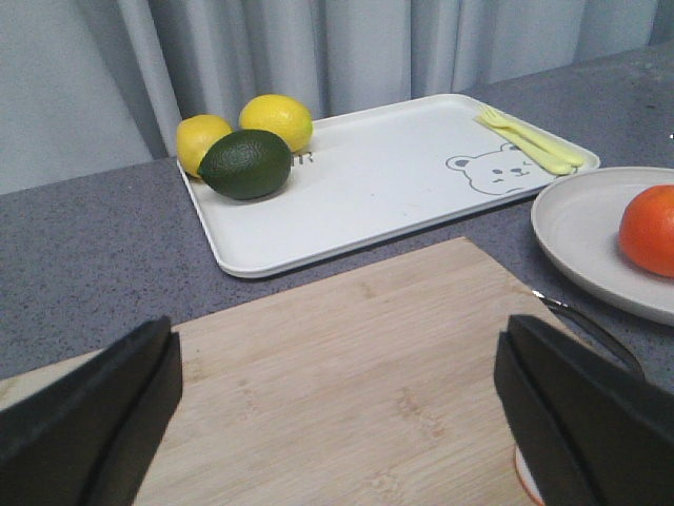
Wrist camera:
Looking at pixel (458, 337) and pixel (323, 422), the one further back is pixel (458, 337).
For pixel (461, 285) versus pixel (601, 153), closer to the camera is pixel (461, 285).
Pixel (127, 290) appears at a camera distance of 40 cm.
